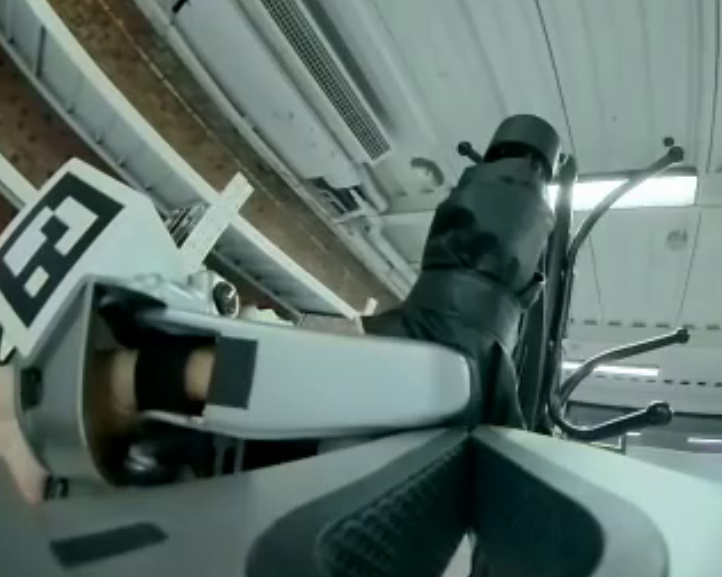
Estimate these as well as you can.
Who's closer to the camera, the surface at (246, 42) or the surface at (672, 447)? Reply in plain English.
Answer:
That would be the surface at (246, 42).
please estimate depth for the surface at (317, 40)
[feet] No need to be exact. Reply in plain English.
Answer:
About 5 feet from the camera.
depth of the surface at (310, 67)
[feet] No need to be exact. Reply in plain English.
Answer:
5 feet.
